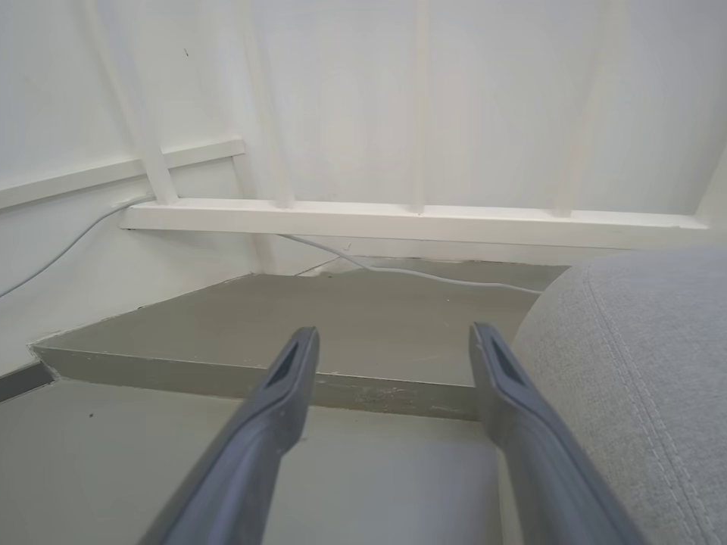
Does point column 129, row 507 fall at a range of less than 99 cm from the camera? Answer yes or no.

yes

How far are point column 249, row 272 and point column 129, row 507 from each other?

Roughly 47.8 cm in a straight line.

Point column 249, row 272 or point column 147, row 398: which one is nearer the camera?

Point column 147, row 398 sits closer.

